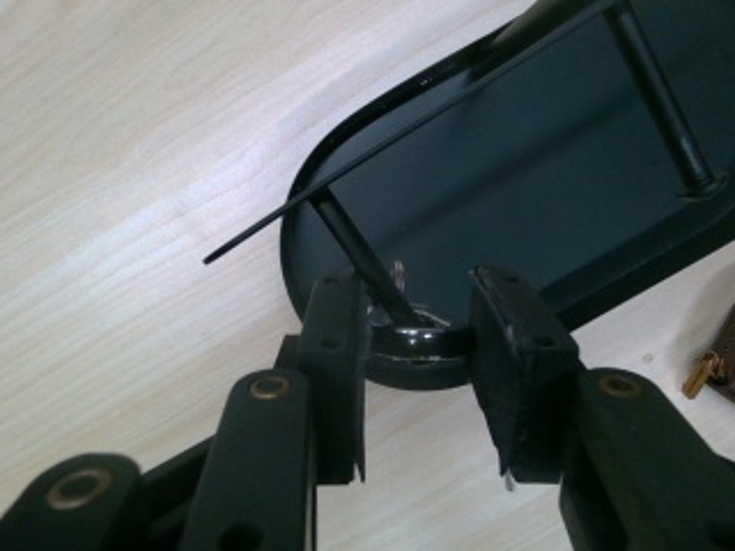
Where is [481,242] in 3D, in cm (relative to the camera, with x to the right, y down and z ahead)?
(6.4, -1.9, 28.1)

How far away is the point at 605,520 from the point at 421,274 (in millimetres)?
221

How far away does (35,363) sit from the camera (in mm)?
286

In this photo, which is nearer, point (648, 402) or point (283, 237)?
point (648, 402)

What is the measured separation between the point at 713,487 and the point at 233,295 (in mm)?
257

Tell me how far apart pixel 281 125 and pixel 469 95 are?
0.103 metres

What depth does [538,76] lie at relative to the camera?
0.267 m

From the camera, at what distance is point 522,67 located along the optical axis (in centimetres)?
26.6

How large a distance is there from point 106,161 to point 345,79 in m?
0.137

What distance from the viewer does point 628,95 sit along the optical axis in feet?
0.884

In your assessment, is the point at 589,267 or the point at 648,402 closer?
the point at 648,402

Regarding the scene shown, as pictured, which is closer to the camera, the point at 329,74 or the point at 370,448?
the point at 329,74

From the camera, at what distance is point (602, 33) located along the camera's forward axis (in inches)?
10.36

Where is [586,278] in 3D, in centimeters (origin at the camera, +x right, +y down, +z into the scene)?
(12.7, 0.2, 28.7)

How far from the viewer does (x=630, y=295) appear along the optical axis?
0.281 meters

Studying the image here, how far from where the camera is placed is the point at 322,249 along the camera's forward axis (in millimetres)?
279

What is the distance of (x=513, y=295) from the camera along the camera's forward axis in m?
0.092

